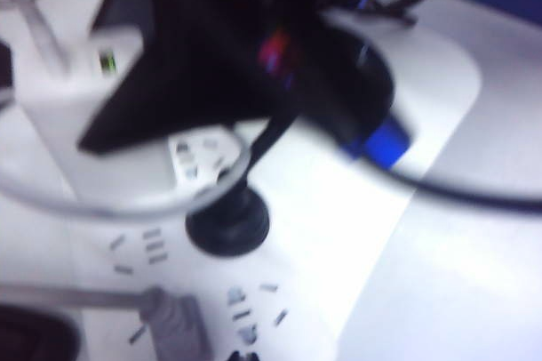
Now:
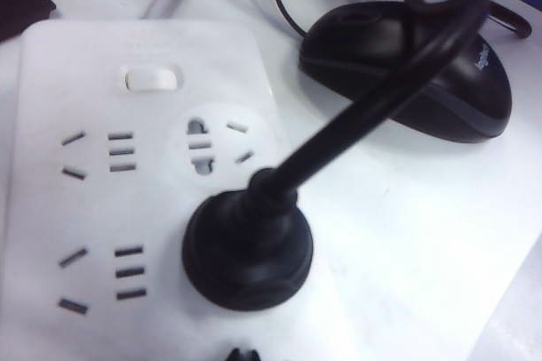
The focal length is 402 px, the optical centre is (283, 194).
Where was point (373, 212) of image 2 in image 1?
[309, 189]
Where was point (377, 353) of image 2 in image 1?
[320, 277]
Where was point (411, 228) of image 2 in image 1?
[336, 195]
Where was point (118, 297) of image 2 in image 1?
[150, 261]
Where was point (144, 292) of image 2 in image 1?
[166, 256]
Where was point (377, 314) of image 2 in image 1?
[318, 254]
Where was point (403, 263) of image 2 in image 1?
[333, 219]
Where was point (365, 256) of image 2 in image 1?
[306, 219]
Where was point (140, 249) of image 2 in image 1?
[158, 232]
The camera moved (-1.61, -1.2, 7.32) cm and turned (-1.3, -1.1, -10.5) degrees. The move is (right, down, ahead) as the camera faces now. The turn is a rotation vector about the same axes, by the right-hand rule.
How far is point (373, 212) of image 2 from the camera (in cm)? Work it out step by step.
In image 1: (309, 189)
Lens distortion: small
With the camera's turn undone = (309, 189) rotated by (1.3, 1.1, 10.5) degrees = (318, 185)
Parallax in x = 318 - 373 = -55 px
Pixels from centre = 318 - 283 = 35 px
Depth = (focal length * move right - pixels from centre * move ahead) / parallax = (402 * (-1.61) - 35 * 7.32) / (-55) = (-647.22 - 256.2) / (-55) = -903.42 / (-55) = 16.4 cm
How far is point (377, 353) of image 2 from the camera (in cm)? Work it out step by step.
In image 1: (320, 277)
Lens distortion: small
With the camera's turn undone = (320, 277) rotated by (1.3, 1.1, 10.5) degrees = (313, 274)
Parallax in y = 274 - 353 = -79 px
Pixels from centre = 274 - 194 = 80 px
Depth = (focal length * move down - pixels from centre * move ahead) / parallax = (402 * (-1.2) - 80 * 7.32) / (-79) = (-482.4 - 585.6) / (-79) = -1068 / (-79) = 13.5 cm
